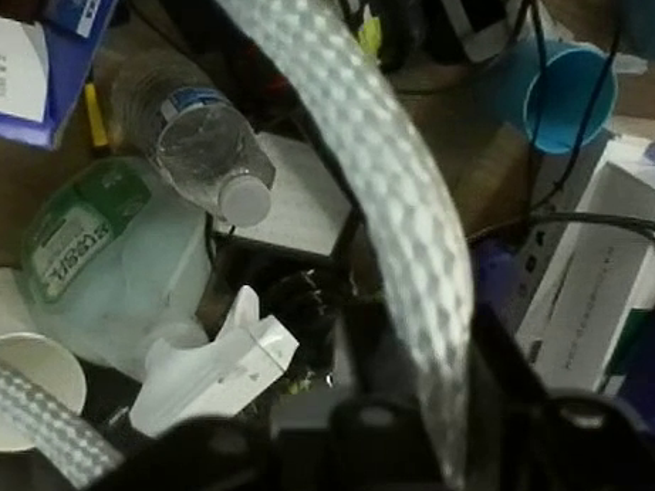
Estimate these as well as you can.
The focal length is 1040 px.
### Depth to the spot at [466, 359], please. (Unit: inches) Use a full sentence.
The camera's distance to the spot at [466, 359] comes out to 6.0in.

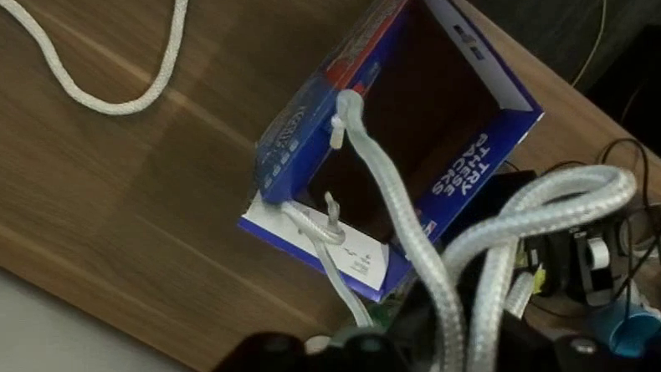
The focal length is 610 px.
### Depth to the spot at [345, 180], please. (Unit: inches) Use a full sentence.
The camera's distance to the spot at [345, 180] comes out to 31.1in.

